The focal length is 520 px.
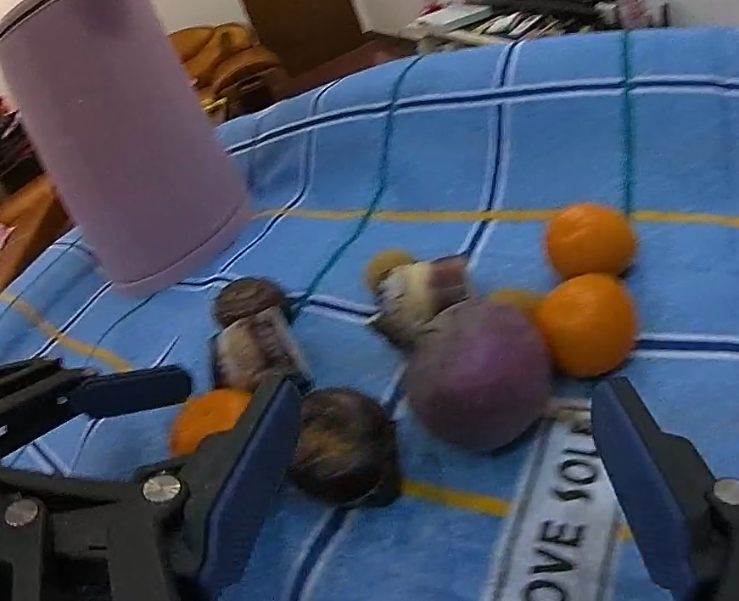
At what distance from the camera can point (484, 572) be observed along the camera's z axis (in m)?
0.141

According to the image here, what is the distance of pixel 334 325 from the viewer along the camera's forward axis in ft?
0.843

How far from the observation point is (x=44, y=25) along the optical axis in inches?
9.74

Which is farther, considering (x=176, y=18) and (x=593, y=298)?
(x=176, y=18)

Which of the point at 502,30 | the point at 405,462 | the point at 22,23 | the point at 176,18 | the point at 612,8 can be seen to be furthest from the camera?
the point at 176,18

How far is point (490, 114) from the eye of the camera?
29.5 cm

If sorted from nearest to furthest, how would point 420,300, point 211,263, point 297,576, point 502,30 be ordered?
point 297,576 → point 420,300 → point 211,263 → point 502,30

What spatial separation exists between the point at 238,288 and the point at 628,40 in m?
0.266

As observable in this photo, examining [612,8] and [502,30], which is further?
[502,30]

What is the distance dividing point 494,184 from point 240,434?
0.767 feet

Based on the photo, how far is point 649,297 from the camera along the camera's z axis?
19.5 centimetres

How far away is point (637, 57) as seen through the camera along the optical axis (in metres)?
0.246

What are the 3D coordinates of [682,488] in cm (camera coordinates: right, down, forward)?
(4.9, 3.2, 6.9)

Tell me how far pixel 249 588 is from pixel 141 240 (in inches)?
10.12

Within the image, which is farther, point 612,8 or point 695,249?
point 612,8

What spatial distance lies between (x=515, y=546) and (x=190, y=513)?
0.354ft

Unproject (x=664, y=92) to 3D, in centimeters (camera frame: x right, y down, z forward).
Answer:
(15.8, -11.1, 23.2)

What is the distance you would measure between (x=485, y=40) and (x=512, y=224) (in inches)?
68.78

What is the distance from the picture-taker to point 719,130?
214mm

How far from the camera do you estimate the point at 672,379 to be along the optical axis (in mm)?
164

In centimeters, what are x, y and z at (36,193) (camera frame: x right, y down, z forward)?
(-199.7, -56.0, 258.7)

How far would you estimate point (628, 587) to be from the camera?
11.7 centimetres

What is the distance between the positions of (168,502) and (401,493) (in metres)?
0.115
